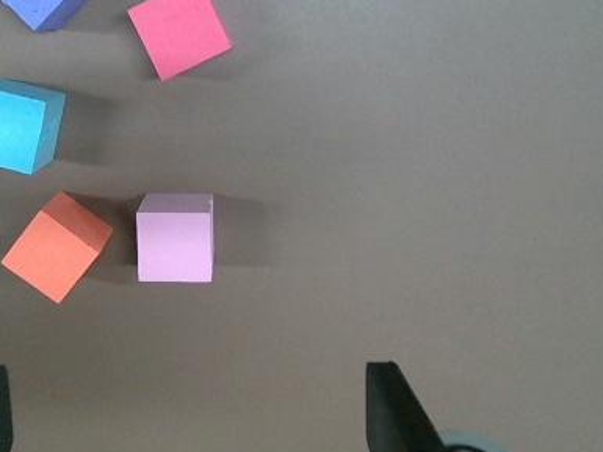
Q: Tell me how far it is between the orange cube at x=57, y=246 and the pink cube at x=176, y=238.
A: 10 centimetres
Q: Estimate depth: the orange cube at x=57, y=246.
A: 49 centimetres
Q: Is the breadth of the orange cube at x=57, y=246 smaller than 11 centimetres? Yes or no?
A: yes
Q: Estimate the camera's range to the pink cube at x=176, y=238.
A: 48 centimetres
